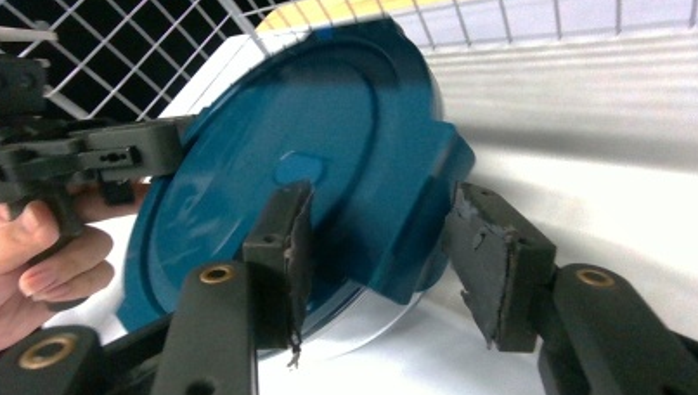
depth at the spot at pixel (619, 382)	47 millimeters.
est. distance the spot at pixel (520, 28) to the spot at pixel (404, 167)	178 millimeters.
the spot at pixel (643, 160)–the spot at pixel (619, 382) distance	127 millimeters.
camera-to-spot at pixel (643, 160) distance	141 millimeters.
distance between the spot at pixel (307, 246) and the spot at pixel (562, 226)	105 millimeters.
distant one of the spot at pixel (307, 246), the spot at pixel (520, 28)	The spot at pixel (520, 28).
range to the spot at pixel (404, 167)	93 millimeters.
depth at the spot at pixel (562, 226)	143 millimeters.
